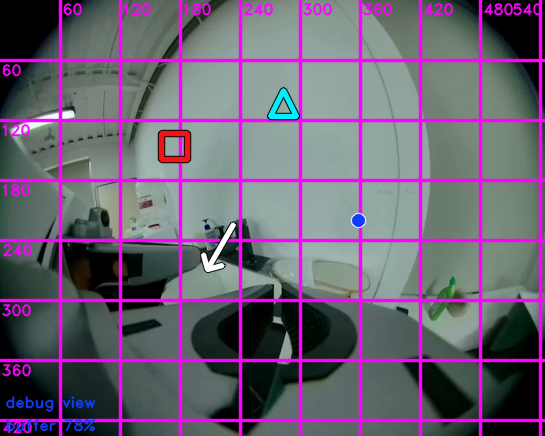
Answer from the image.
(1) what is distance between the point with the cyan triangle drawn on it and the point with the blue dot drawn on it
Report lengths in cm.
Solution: 42.5
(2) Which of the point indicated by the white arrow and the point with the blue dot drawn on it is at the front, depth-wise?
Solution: point with the blue dot drawn on it
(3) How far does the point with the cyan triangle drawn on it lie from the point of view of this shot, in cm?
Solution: 32.6
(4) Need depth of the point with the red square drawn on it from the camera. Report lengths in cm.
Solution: 71.2
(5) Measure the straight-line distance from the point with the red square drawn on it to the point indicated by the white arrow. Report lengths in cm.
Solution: 87.1
